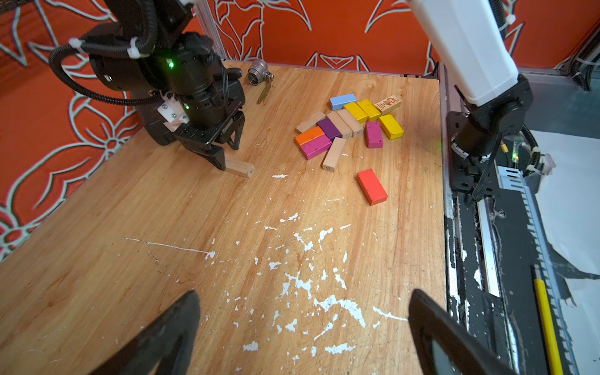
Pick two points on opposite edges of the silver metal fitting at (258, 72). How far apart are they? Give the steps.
Real size ≈ 6.4 cm
Opposite edges: (247, 78), (267, 68)
Size in pixels = √((267 - 247)² + (78 - 68)²) = 22 px
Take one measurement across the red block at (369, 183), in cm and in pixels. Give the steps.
Real size ≈ 6.2 cm
Opposite edges: (363, 171), (380, 202)
Size in pixels = √((380 - 363)² + (202 - 171)²) = 35 px
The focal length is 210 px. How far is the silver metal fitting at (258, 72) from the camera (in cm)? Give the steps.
Distance from the camera = focal length × real size / size in pixels = 210 × 6.4 / 22 = 61.1 cm
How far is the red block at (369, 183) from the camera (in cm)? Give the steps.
Distance from the camera = focal length × real size / size in pixels = 210 × 6.2 / 35 = 37.2 cm
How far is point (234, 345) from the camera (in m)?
0.27
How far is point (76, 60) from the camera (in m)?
0.44
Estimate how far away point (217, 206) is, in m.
0.39
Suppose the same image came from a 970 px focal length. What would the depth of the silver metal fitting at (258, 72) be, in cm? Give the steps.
Distance from the camera = focal length × real size / size in pixels = 970 × 6.4 / 22 = 282.2 cm
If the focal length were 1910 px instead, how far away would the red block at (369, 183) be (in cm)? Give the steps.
Distance from the camera = focal length × real size / size in pixels = 1910 × 6.2 / 35 = 338.3 cm
